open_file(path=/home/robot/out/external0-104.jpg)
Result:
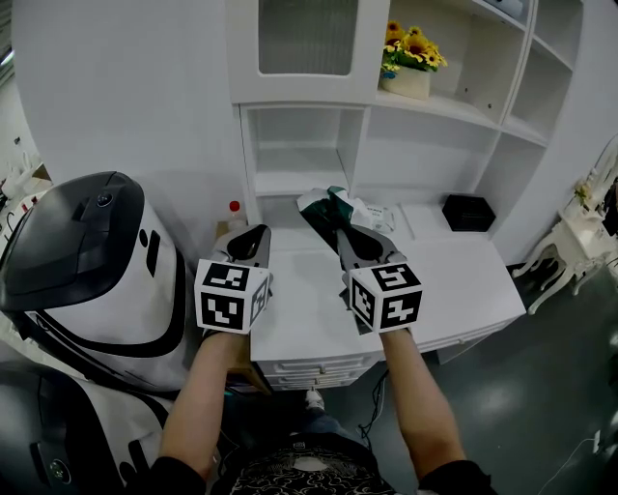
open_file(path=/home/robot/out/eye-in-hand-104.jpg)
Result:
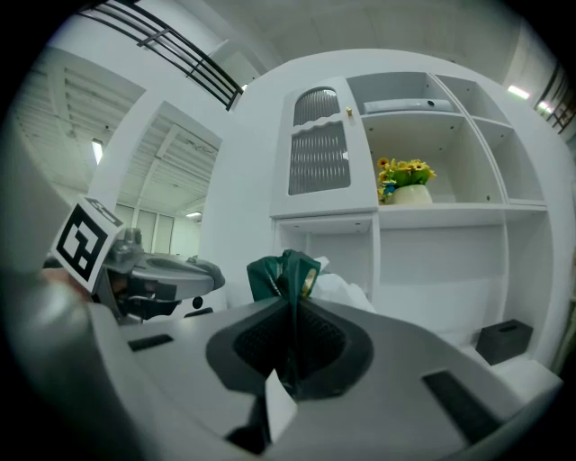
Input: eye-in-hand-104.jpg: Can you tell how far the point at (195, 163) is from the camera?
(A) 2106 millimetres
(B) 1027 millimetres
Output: A
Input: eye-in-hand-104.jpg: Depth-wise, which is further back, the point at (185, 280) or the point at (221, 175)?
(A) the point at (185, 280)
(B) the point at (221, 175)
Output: B
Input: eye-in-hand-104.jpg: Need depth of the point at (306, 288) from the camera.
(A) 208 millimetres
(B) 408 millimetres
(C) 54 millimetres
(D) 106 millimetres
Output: D
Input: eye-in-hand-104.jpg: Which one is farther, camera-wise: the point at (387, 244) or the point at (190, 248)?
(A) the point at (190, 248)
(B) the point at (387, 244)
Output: A
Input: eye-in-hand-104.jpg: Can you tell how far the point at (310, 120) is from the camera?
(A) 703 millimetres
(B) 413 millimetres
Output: B
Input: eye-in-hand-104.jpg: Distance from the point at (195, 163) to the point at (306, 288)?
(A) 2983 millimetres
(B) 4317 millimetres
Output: A
